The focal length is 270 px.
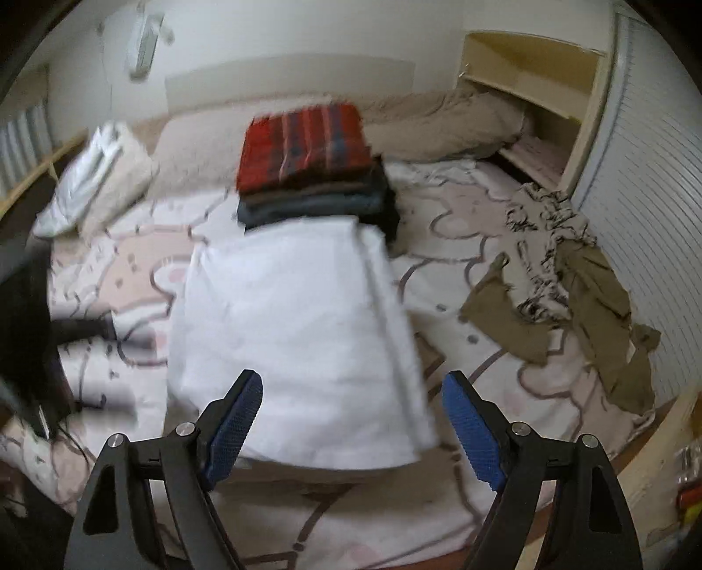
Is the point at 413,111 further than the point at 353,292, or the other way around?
the point at 413,111

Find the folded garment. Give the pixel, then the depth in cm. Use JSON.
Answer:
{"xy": [289, 333], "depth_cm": 22.7}

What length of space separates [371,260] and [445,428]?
0.236 meters

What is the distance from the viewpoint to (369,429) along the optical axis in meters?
0.191

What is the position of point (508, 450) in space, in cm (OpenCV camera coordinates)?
(4.8, 4.6, 6.5)

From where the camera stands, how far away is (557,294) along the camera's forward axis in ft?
1.392

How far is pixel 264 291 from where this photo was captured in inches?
9.95

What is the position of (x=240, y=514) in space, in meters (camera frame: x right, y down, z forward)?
(-0.136, 0.256, 0.232)

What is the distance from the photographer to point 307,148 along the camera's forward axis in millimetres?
431

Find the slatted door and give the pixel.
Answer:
(649, 219)

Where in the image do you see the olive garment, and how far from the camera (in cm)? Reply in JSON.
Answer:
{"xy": [583, 319], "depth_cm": 40.2}

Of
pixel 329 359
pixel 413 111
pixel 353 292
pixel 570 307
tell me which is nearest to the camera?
pixel 329 359

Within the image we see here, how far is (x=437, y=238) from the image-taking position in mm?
589

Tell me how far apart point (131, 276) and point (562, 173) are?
4.085ft

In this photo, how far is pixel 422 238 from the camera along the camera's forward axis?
1.924ft

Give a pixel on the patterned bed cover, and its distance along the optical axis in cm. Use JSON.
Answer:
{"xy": [461, 280], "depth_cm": 51.0}

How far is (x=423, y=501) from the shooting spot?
0.253 metres

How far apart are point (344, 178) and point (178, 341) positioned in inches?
14.11

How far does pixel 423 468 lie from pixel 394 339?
7.12 inches

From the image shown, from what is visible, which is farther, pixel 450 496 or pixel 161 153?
pixel 161 153

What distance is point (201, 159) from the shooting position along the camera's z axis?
68.0 centimetres
